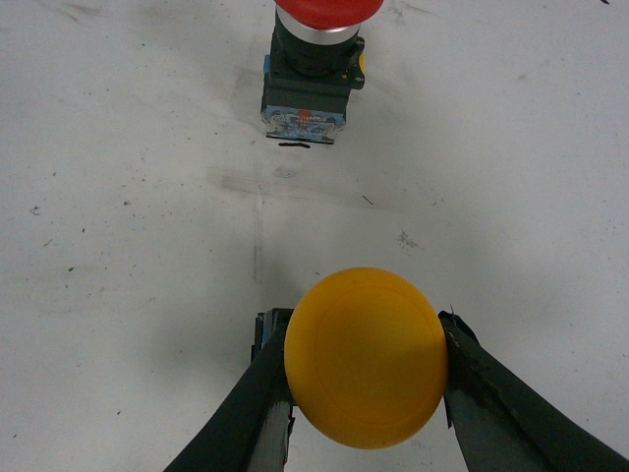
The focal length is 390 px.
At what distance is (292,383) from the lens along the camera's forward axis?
8.2cm

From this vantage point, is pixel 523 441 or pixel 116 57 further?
pixel 116 57

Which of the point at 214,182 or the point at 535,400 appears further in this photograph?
the point at 214,182

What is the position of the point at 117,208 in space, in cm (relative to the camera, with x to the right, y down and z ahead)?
(-8.4, -1.3, 16.5)

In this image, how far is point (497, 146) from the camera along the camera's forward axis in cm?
20.1

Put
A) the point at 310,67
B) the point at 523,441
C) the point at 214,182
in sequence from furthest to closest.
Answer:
the point at 214,182
the point at 310,67
the point at 523,441

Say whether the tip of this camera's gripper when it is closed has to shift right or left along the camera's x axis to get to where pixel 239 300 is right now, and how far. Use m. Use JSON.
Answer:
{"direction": "left", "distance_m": 0.039}

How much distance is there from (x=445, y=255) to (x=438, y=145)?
5.7 cm

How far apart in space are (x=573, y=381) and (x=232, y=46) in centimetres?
22.4

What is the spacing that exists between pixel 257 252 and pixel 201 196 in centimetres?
3.5

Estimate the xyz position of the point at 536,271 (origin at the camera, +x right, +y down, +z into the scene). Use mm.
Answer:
(105, 15, 184)

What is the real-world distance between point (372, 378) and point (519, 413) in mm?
27

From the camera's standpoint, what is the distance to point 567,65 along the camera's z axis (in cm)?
22.4

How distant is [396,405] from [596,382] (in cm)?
14.6

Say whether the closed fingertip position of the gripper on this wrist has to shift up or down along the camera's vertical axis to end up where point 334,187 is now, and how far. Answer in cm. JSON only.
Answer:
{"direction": "up", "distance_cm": 4.7}

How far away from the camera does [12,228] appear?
0.157 meters

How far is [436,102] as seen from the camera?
20.3 cm

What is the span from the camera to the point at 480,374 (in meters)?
0.077

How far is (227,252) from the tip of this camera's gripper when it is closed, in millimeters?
81

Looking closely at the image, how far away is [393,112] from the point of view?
19.8cm

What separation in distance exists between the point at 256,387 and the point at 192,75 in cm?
16.3

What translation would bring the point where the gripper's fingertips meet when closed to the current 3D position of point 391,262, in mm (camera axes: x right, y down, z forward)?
(26, -13, 75)

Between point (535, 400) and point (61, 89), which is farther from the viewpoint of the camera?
point (61, 89)

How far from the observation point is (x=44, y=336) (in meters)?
0.147

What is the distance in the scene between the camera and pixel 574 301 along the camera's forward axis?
0.598 ft

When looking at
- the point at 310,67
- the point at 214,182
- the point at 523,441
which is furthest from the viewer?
the point at 214,182

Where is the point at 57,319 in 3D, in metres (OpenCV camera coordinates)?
(-0.099, 0.030, 0.150)
